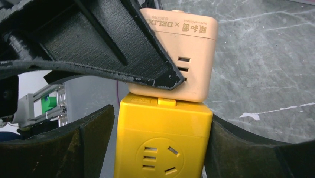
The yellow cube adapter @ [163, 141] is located 5.6 cm from the end effector's fingertips.
